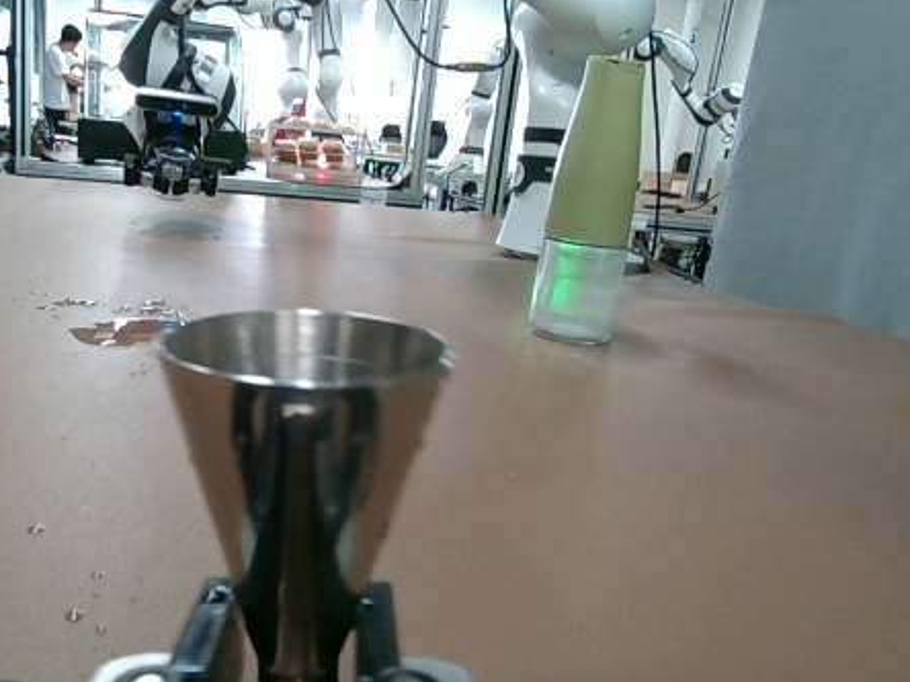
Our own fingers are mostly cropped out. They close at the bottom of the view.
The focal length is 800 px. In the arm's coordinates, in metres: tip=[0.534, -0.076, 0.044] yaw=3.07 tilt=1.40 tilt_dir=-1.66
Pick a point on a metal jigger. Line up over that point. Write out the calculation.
Metal jigger: at (304, 427)
Going straight down, the gripper lands at: (296, 650)
Error right in the image ≈ 0.000 m
Error up in the image ≈ -0.045 m (as if seen from straight overhead; perspective puts the point's pixel above the landing spot)
Image right, in the arm's axes = (cos(yaw), sin(yaw)) = (cos(3.07), sin(3.07)) = (-0.997, 0.072)
Image up, in the arm's axes = (-sin(yaw), cos(yaw)) = (-0.072, -0.997)
Move = error right × image right + error up × image up = 0.000 × (-0.997, 0.072) + (-0.045) × (-0.072, -0.997) = (0.003, 0.045) m
New position = tip + move = (0.534, -0.076) + (0.003, 0.045) = (0.537, -0.031) m
Distance to move = √(0.003² + 0.045²) = 0.045 m
Already lined up (within 0.02 m)? 0.045 ≥ 0.02, so no
